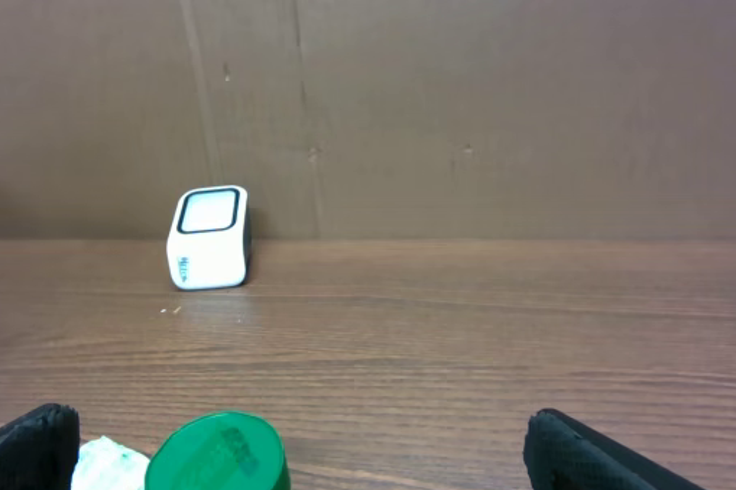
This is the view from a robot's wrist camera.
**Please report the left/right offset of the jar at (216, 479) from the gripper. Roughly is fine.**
Just about 0.04 m to the left.

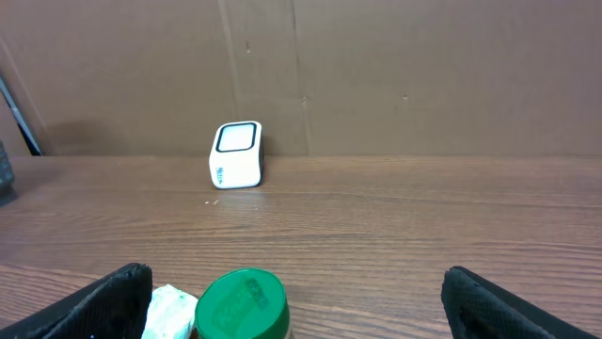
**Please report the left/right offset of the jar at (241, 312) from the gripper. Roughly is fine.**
Just about 0.04 m to the left.

